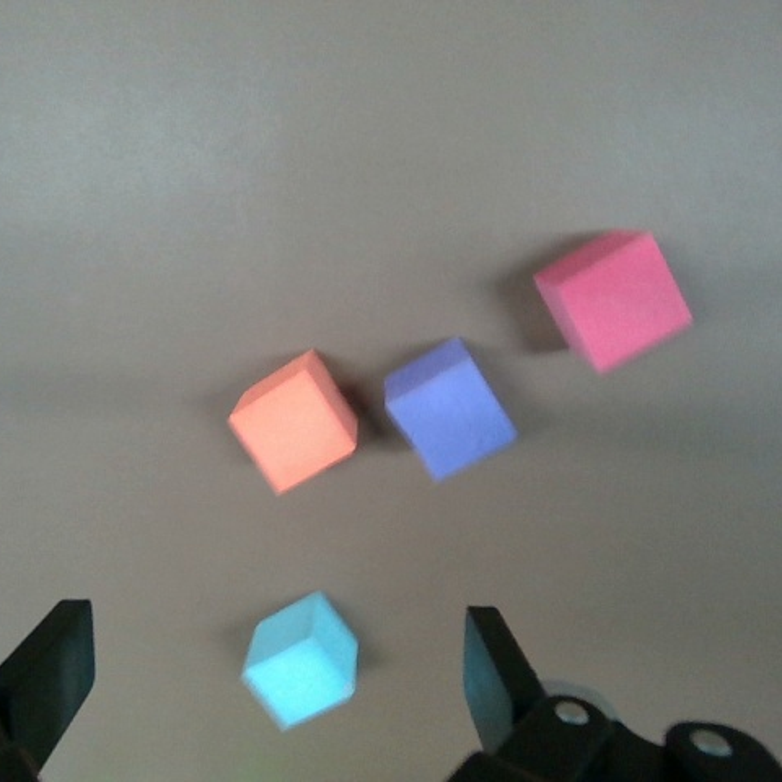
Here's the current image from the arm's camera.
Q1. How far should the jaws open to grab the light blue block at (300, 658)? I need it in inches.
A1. ~3.6 in

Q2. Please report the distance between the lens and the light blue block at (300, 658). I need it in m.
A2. ~0.463 m

